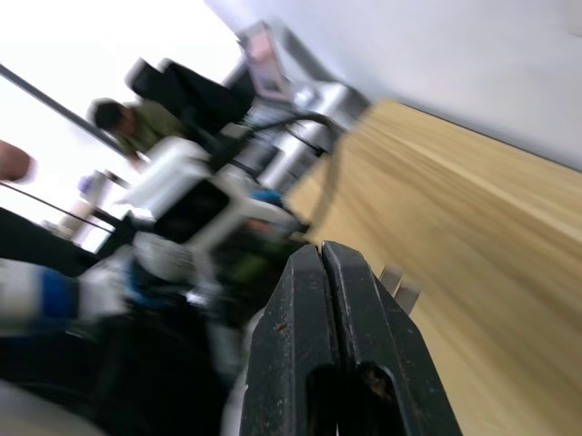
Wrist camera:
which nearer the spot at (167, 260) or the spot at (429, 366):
The spot at (429, 366)
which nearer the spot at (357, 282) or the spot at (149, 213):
The spot at (357, 282)
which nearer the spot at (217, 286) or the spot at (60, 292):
The spot at (217, 286)
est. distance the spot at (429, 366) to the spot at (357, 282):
2.1 cm
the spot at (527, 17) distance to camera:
23.0 cm
